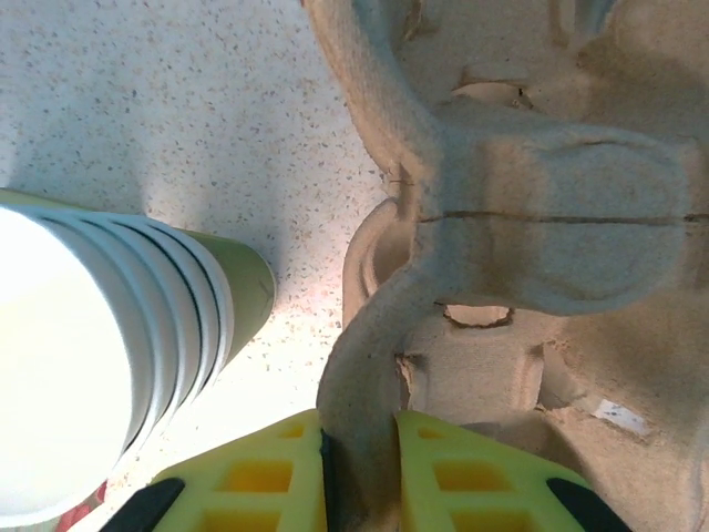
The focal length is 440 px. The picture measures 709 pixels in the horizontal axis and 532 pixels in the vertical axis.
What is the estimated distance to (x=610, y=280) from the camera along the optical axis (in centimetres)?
7.6

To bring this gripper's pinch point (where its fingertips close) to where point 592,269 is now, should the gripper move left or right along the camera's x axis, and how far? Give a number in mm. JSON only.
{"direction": "right", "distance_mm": 40}

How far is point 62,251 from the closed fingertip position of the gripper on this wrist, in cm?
8.7

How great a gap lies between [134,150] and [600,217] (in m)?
0.29

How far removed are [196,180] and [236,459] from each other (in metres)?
0.24

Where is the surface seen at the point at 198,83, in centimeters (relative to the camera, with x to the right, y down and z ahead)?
(-10.1, -12.0, 27.6)

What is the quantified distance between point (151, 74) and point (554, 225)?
29.2 centimetres

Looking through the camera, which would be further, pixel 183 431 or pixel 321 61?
pixel 183 431

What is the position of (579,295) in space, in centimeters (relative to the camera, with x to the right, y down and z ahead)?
(3.9, 0.4, 7.6)

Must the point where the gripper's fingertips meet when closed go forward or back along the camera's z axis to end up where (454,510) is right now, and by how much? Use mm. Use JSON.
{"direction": "back", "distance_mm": 37}

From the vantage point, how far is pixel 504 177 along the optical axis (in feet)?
0.24

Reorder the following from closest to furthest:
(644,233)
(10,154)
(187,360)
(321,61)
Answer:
1. (644,233)
2. (187,360)
3. (321,61)
4. (10,154)

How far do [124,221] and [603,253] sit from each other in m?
0.15

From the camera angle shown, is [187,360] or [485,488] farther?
[187,360]

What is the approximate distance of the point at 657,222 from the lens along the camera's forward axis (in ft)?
0.25

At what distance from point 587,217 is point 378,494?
0.06 meters

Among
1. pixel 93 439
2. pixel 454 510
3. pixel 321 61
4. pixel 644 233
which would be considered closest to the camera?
pixel 454 510

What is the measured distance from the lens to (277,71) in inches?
10.61

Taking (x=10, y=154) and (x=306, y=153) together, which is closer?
(x=306, y=153)

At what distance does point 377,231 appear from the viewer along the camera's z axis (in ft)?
0.56

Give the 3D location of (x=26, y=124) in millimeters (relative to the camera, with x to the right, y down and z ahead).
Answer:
(-226, -100, 294)

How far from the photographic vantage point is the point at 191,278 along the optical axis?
15.7 centimetres

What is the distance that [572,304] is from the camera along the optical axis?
7.6 cm

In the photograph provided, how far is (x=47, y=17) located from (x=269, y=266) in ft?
0.74

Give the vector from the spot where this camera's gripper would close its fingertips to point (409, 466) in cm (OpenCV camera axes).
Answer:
(0.7, -0.5, -2.7)

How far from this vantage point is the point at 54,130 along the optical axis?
29.2 cm

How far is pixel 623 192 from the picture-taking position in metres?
0.07
